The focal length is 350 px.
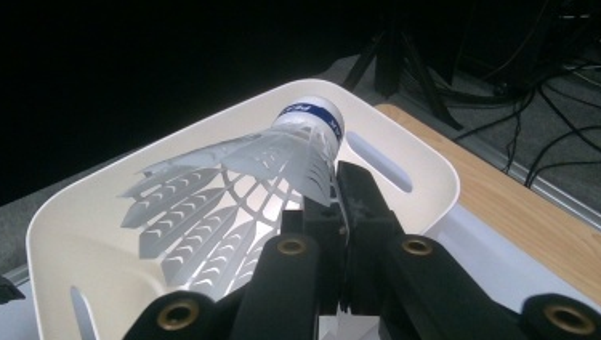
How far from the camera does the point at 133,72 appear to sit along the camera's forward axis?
1.074 m

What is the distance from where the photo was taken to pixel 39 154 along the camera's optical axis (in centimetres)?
106.9

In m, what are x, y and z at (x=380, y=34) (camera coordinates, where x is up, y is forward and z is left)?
(0.546, 1.408, -0.323)

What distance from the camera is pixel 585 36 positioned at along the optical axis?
60.78 inches

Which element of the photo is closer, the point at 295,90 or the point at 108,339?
the point at 108,339

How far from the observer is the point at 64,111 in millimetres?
1032

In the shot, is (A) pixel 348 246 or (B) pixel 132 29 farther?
(B) pixel 132 29

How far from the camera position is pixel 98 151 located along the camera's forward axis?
3.837ft

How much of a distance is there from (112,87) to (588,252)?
1176 mm

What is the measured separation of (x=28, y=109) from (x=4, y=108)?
5.2 cm

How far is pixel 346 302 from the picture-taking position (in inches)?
3.18

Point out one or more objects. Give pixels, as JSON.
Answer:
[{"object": "white shuttlecock", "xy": [241, 193]}]

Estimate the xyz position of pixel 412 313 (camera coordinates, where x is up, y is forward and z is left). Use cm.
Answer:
(-2.5, 5.9, -1.9)

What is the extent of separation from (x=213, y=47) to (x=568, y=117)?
139.6 centimetres

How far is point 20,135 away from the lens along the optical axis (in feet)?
3.298

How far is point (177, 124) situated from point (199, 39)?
32.2cm

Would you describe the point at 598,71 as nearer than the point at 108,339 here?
No

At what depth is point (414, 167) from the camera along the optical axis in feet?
0.881
